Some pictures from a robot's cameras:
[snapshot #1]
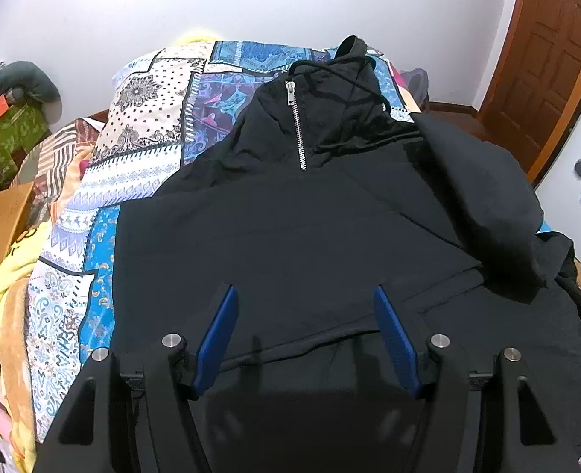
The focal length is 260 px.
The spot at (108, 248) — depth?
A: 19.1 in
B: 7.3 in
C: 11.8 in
C: 11.8 in
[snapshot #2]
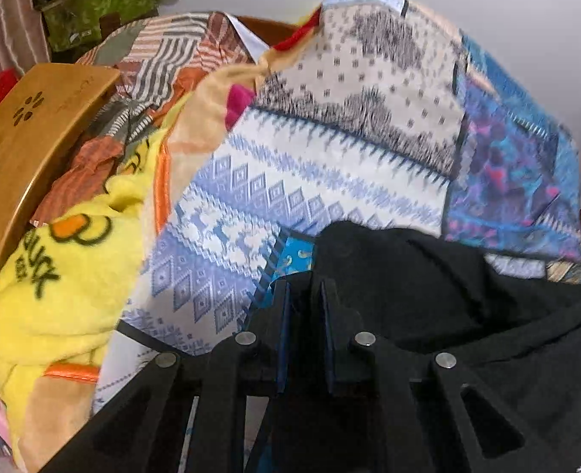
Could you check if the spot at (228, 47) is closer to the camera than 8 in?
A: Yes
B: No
B: No
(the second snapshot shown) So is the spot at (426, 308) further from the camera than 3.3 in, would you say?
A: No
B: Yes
B: Yes
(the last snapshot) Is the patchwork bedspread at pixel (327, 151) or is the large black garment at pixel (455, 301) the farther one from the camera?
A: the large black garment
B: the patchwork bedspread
B: the patchwork bedspread
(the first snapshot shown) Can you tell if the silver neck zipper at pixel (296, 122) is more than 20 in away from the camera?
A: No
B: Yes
A: No
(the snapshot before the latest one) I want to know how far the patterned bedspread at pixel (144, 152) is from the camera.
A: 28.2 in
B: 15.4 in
B: 15.4 in
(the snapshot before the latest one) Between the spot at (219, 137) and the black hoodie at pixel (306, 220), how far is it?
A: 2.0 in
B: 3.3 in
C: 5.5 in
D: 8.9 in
D: 8.9 in
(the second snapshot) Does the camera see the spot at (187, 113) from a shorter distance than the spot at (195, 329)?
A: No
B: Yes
A: No
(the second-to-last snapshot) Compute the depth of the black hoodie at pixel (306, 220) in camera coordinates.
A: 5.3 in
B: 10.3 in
B: 10.3 in
